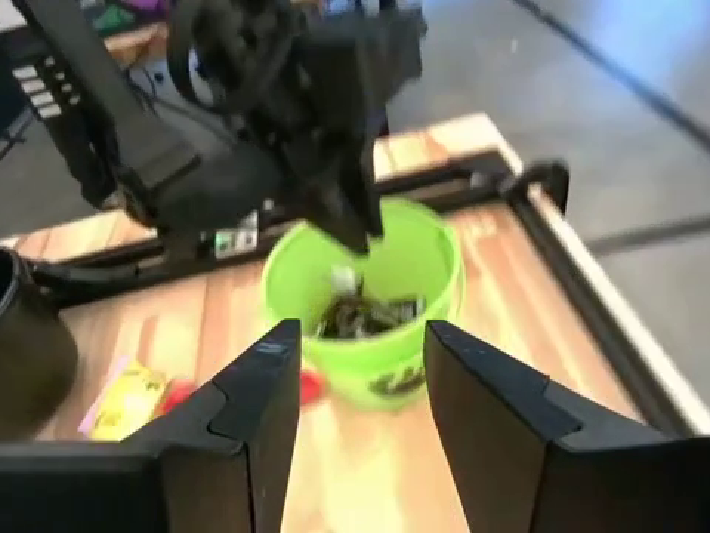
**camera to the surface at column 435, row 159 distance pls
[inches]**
25.0 inches

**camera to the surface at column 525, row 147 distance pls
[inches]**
81.3 inches

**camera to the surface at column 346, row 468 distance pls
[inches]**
14.6 inches

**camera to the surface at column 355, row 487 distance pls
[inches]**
14.2 inches

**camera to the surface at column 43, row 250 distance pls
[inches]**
26.1 inches

